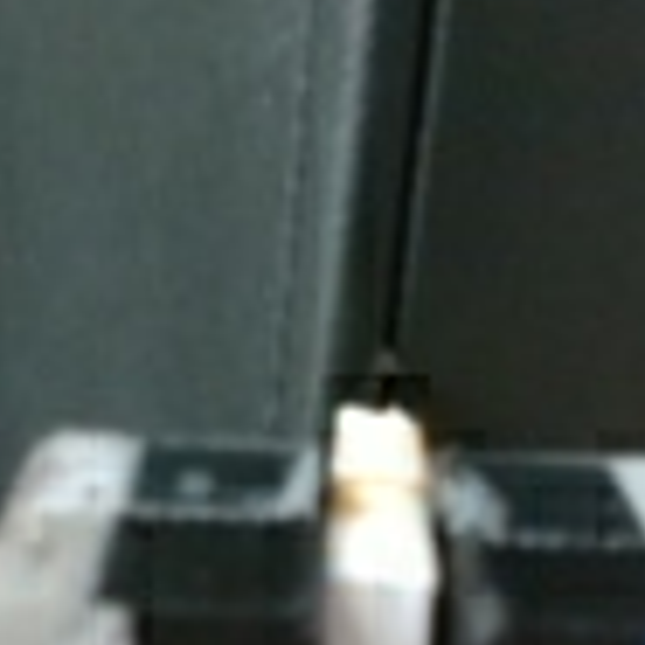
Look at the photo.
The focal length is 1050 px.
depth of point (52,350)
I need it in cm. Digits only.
15.6
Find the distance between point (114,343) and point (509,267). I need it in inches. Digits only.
2.3
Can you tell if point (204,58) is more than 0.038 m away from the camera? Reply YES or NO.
YES
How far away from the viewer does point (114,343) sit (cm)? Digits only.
12.3
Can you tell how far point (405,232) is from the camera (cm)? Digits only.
7.7
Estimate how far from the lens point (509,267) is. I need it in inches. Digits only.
3.2
